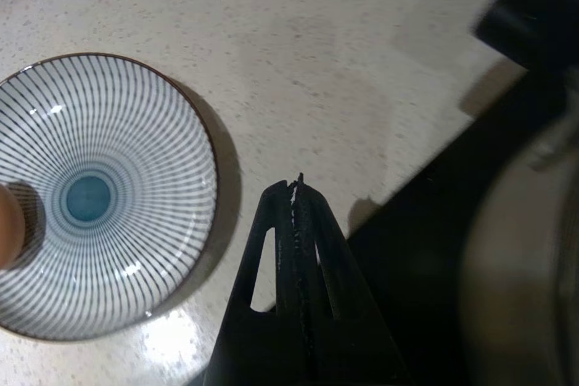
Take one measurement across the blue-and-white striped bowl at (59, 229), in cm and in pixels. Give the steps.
Actual span ≈ 18.1 cm
Opposite edges: (9, 329), (142, 64)
Apparent span = √((142 − 9)² + (329 − 64)²) = 297 px
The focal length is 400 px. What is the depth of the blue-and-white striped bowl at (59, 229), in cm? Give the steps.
Distance from the camera = focal length × actual span / apparent span = 400 × 18.1 / 297 = 24.4 cm
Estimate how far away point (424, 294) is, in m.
0.231
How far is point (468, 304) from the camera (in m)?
0.228
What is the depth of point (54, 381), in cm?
24.8
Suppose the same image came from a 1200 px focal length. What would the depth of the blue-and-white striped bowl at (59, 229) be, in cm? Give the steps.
Distance from the camera = focal length × actual span / apparent span = 1200 × 18.1 / 297 = 73.1 cm
